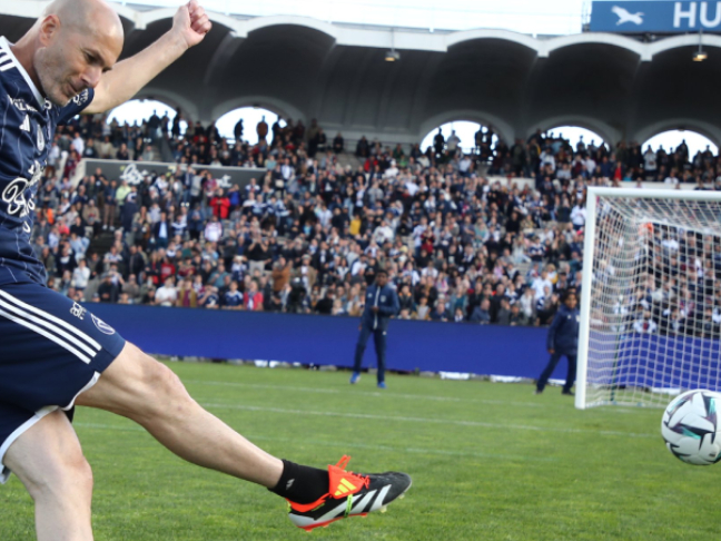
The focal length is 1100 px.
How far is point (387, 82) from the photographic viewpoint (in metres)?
33.7

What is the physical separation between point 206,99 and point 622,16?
12402 millimetres

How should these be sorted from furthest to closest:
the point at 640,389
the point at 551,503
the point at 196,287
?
the point at 196,287
the point at 640,389
the point at 551,503

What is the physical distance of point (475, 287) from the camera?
21.6m

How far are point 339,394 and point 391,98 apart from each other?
2134 cm

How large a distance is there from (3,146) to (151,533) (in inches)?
89.9

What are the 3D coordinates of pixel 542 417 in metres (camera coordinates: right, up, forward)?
(1.92, -1.57, 11.83)

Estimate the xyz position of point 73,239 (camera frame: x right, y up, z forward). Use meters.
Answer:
(-6.39, 0.69, 24.30)

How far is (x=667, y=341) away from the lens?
16.3 metres

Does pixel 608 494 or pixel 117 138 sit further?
pixel 117 138

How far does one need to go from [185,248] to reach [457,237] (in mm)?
5991

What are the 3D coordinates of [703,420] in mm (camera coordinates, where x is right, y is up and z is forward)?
(1960, -860, 6442)

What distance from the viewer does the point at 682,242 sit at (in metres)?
16.5

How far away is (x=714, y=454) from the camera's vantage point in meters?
6.45

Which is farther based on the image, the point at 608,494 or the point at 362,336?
the point at 362,336

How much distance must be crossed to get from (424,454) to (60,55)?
554 centimetres

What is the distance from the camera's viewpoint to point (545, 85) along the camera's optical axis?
34171 mm

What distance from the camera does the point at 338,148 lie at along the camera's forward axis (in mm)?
31890

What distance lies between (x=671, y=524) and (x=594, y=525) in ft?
1.39

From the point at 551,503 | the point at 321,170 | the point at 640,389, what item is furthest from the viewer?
the point at 321,170

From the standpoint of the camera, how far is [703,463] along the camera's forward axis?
655cm

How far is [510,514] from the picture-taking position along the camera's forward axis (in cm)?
561

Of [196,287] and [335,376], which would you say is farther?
[196,287]
